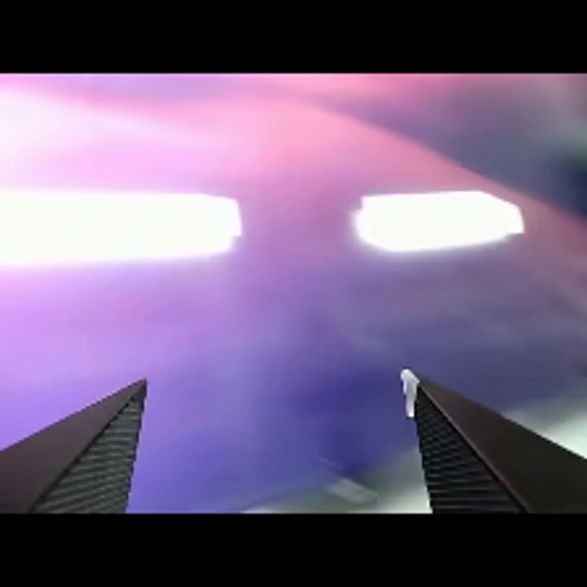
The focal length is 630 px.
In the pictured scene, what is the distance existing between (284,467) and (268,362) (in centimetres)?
8.7

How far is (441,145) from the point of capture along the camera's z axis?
2.232 ft

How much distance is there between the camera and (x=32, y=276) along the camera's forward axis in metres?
0.421

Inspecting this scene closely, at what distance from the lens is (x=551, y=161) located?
0.793 meters

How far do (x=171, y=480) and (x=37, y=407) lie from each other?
112 mm

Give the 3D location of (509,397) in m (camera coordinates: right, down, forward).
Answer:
(0.261, 0.104, 0.696)

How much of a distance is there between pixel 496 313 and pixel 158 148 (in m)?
0.422

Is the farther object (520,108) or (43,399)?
(520,108)

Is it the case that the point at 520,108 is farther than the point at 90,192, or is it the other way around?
the point at 520,108

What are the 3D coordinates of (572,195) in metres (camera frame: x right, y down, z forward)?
(0.385, -0.140, 0.810)

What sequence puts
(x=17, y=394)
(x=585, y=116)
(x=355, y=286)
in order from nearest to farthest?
1. (x=17, y=394)
2. (x=355, y=286)
3. (x=585, y=116)

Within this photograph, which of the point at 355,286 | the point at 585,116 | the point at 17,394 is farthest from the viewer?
the point at 585,116

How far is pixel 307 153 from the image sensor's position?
570 mm

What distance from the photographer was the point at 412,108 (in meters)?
0.663

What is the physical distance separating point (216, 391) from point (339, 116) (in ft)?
0.948

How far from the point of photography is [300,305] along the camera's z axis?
1.789 ft

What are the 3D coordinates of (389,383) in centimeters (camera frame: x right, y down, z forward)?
(10.9, 7.6, 59.4)

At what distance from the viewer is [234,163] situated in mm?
520

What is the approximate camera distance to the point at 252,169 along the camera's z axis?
1.741 feet

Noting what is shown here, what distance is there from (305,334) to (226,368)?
82mm

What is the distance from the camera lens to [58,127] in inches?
17.45

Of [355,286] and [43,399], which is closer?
[43,399]

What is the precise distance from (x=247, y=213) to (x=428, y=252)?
0.723 feet
